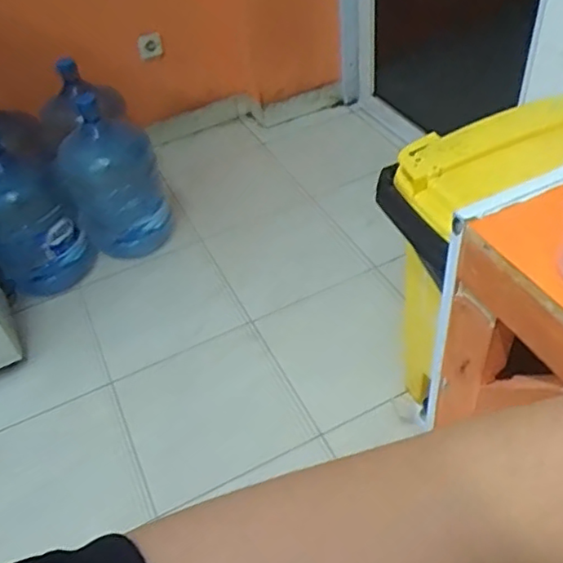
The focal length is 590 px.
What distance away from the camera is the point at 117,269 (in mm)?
1781

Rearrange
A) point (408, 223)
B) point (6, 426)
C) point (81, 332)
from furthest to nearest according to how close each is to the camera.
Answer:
point (81, 332) → point (6, 426) → point (408, 223)

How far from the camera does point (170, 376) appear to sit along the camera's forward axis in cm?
154.2

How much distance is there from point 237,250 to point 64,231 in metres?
0.496

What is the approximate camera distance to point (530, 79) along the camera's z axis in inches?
49.27

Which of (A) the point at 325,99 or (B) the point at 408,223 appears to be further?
(A) the point at 325,99

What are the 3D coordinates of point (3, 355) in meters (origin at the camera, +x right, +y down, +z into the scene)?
(-0.693, 0.184, 1.466)

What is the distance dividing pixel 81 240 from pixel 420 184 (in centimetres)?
104.4

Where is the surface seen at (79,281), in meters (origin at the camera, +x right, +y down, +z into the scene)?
(-0.611, 0.001, 1.778)

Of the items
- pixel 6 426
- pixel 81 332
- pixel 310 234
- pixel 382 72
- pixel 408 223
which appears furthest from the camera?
pixel 382 72

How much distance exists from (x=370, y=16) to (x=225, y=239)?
34.39 inches

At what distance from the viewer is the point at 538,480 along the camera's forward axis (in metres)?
0.158

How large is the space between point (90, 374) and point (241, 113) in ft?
3.822

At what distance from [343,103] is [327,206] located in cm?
52.2

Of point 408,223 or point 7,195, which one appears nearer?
point 408,223

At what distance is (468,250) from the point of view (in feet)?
1.672

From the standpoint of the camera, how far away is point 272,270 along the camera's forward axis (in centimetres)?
171.3

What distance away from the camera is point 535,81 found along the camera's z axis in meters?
1.239

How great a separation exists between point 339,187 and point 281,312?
22.74 inches

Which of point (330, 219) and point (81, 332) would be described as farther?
point (330, 219)

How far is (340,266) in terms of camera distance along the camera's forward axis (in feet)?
5.550

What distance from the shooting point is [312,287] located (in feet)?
5.365

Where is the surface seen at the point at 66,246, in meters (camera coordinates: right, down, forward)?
(-0.596, -0.098, 1.631)
